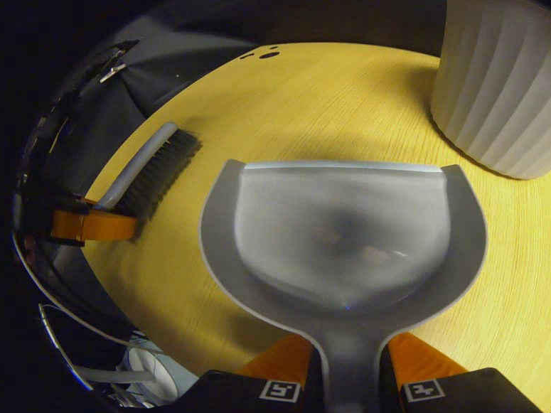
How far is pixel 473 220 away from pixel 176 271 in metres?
0.259

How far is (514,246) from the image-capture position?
110 millimetres

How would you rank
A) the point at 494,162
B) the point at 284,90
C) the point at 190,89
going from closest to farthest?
1. the point at 494,162
2. the point at 284,90
3. the point at 190,89

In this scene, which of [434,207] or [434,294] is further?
[434,207]

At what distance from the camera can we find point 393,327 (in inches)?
3.67

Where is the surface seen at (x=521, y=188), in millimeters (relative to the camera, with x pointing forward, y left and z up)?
(128, -242, 31)

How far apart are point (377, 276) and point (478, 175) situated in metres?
0.158

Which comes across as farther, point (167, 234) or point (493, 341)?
point (167, 234)

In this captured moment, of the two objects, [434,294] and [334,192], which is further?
[334,192]

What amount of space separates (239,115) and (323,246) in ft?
0.797

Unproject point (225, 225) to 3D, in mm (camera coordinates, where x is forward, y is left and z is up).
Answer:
(177, 40, -16)

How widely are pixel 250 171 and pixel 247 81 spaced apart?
0.277 metres

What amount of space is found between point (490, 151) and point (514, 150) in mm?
25

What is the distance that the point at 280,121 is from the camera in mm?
264

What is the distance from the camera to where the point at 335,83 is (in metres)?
0.283

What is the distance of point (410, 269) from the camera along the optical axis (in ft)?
0.426

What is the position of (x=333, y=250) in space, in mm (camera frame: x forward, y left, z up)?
(155, -40, -36)

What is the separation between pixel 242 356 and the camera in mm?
145

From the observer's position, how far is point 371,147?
0.675 feet

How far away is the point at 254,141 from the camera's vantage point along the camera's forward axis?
258 millimetres

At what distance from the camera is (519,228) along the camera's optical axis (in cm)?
11.4

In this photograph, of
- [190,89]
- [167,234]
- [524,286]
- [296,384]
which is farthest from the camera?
[190,89]

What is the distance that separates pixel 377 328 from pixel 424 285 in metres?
0.052
